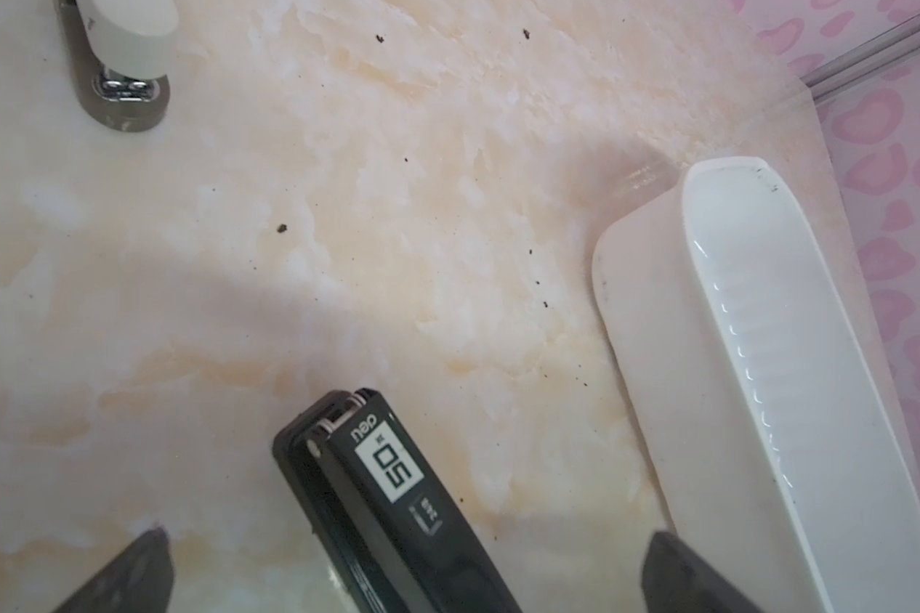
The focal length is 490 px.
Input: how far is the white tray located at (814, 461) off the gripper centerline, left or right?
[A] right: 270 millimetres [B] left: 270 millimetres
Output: A
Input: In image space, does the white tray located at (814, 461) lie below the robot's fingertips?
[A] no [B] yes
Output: A
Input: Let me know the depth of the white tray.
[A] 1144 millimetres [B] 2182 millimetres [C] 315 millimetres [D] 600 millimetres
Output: C
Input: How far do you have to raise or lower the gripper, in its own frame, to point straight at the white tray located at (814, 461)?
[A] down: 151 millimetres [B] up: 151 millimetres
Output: A
